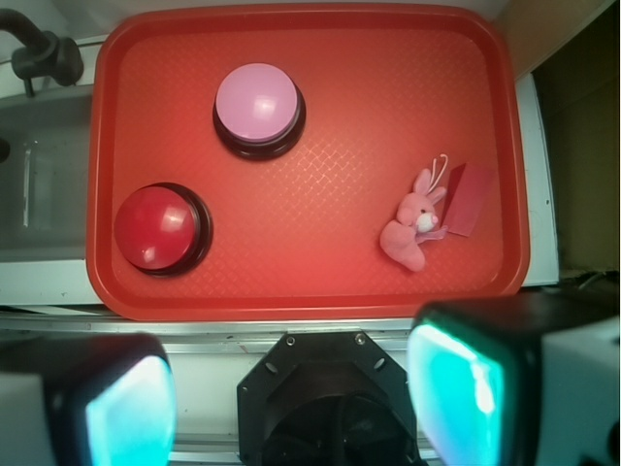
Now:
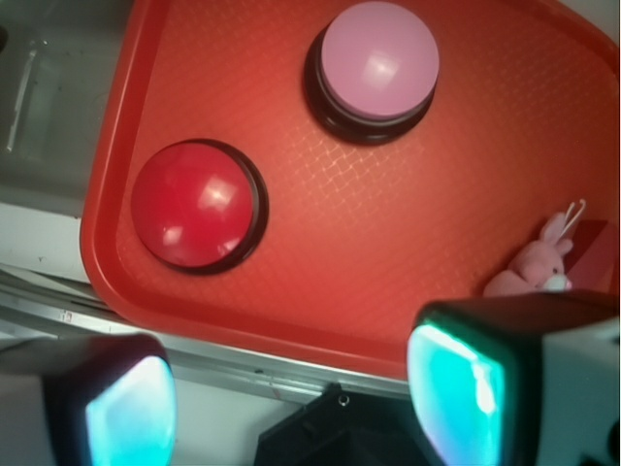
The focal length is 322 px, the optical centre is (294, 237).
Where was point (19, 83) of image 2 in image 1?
[25, 176]
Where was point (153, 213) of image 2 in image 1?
[131, 238]
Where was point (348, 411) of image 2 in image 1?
[296, 348]
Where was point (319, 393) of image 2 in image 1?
[275, 341]
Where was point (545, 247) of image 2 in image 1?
[415, 196]
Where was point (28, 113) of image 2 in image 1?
[35, 195]
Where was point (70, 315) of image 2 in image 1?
[89, 324]
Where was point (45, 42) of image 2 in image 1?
[35, 141]
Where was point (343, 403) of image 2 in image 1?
[291, 343]
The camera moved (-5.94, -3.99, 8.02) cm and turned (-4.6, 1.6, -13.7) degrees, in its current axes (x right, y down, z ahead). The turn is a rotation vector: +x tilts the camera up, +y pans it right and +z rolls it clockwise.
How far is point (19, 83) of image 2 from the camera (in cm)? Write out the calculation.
Same point in image 1: (25, 176)
Lens distortion: too large to triangulate
Depth by eye ~ 20.8 cm
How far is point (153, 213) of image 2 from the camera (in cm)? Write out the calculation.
Same point in image 1: (131, 238)
Lens distortion: small
With the camera's turn undone = (131, 238) rotated by (4.6, -1.6, 13.7) degrees = (126, 171)
Shift in y = 171 - 213 = -42 px
Pixels from centre = 171 - 237 = -66 px
Depth = (focal length * move down - pixels from centre * move ahead) / shift = (322 * (-3.99) - (-66) * 8.02) / (-42) = (-1284.78 - (-529.32)) / (-42) = -755.46 / (-42) = 18.0 cm
